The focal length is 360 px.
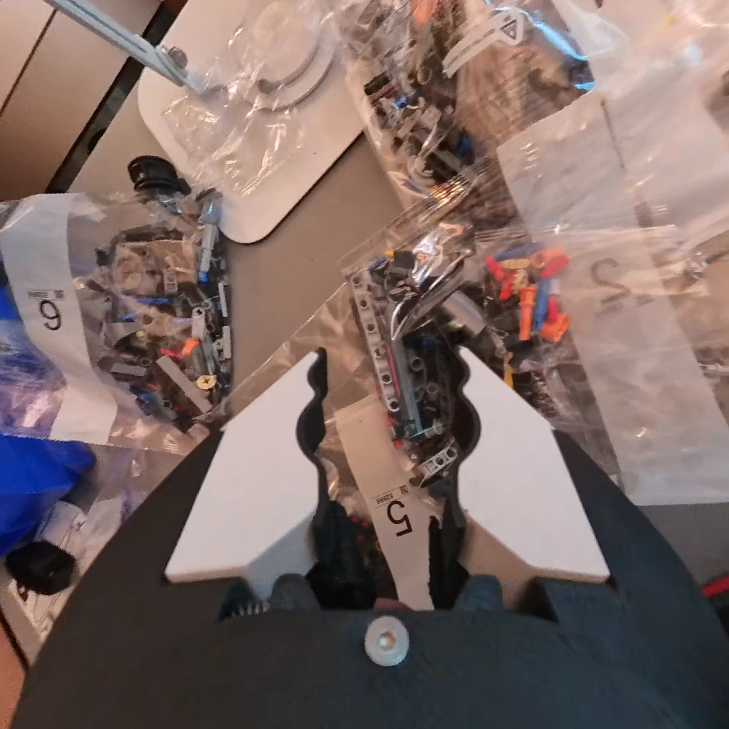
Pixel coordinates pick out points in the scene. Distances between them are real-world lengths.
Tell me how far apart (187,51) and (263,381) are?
0.24 metres

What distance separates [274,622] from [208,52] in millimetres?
354

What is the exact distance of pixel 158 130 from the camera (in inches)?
11.74

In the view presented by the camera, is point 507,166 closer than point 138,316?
Yes

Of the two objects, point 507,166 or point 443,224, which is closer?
point 507,166

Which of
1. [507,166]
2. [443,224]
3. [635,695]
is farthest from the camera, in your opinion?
[443,224]

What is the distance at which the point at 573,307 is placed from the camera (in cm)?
16.9

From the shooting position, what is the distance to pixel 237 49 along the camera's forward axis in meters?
0.26

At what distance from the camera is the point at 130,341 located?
0.28 meters

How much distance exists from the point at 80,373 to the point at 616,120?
0.36 meters

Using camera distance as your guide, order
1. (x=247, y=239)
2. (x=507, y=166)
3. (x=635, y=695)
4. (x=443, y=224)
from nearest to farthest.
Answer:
(x=635, y=695), (x=507, y=166), (x=443, y=224), (x=247, y=239)

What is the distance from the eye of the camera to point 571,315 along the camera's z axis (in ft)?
0.56

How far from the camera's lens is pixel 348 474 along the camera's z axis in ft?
0.77

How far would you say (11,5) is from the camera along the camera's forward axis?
0.36 m

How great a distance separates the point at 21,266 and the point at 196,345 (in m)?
0.11

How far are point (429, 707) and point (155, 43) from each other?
1.385ft

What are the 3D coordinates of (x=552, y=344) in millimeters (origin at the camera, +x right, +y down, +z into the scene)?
(90, -9, 169)

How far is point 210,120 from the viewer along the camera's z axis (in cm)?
27.3

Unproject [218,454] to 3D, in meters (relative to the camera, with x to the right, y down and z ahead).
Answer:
(-0.034, 0.021, 0.086)

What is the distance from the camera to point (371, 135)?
7.95 inches

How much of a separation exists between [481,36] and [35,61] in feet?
1.31

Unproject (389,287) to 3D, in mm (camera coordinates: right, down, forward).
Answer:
(15, -42, 204)
